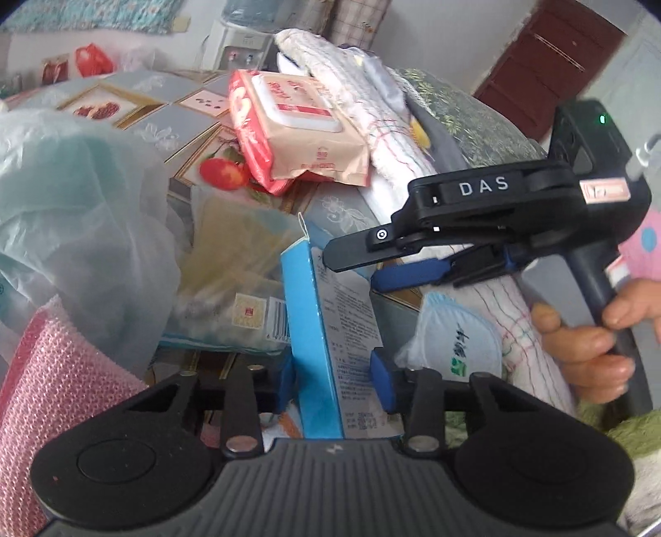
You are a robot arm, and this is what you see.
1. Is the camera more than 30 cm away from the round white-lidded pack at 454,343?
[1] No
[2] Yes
[1] No
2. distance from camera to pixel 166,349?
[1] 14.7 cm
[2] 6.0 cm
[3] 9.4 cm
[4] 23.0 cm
[1] 14.7 cm
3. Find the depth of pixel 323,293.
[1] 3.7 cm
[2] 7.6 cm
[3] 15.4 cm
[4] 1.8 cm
[3] 15.4 cm
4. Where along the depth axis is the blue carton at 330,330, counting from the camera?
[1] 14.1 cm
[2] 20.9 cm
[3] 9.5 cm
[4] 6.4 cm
[1] 14.1 cm
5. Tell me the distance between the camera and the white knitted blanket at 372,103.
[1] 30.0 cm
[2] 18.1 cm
[1] 30.0 cm
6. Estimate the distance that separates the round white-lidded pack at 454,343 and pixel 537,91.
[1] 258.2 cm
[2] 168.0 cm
[1] 258.2 cm
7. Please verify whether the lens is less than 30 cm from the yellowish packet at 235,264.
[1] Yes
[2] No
[1] Yes
